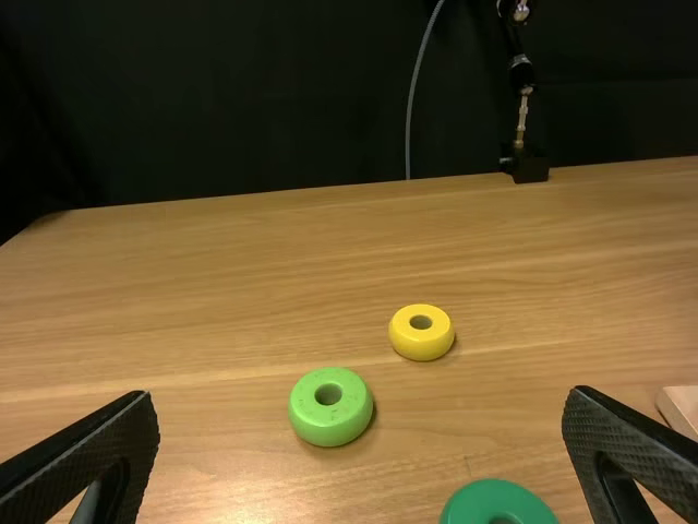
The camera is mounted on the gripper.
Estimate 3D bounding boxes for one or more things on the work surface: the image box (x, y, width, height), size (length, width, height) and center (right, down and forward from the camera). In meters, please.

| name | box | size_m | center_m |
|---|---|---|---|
| yellow wooden ring | [388, 305, 67, 56] | [0.047, 0.038, 0.020] | [0.053, 0.055, 0.316] |

